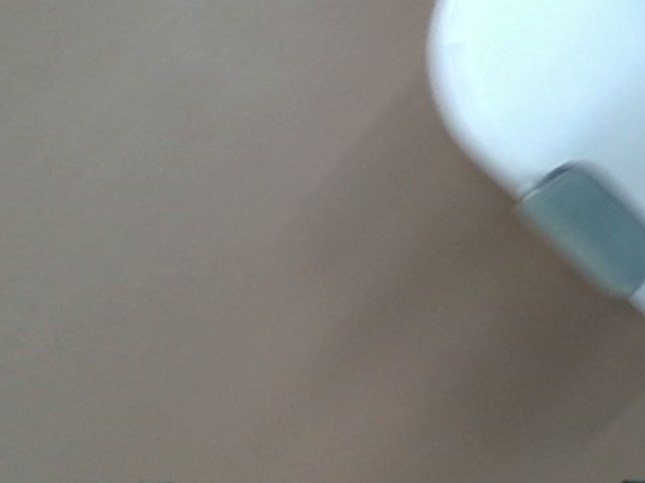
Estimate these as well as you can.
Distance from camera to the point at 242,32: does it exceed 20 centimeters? Yes
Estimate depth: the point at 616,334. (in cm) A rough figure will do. Around 48 centimeters
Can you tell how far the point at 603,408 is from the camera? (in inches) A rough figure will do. Around 20 inches
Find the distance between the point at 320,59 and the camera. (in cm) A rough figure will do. Around 44 centimeters
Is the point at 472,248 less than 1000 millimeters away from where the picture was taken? Yes
